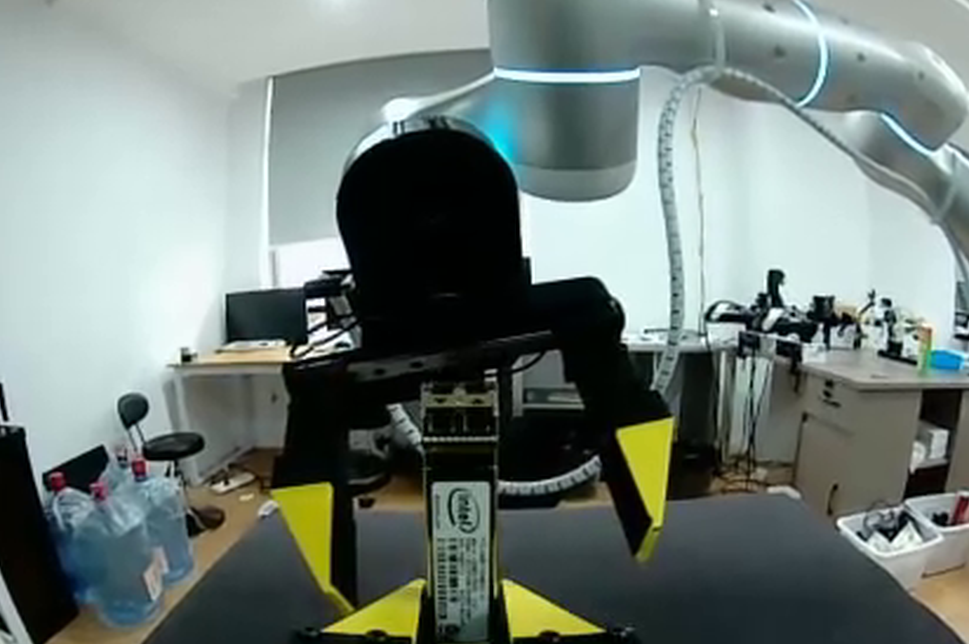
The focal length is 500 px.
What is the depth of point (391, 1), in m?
1.906
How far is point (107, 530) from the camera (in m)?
1.273
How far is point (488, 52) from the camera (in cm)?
250.9
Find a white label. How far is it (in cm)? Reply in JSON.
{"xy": [462, 504], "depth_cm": 12.3}
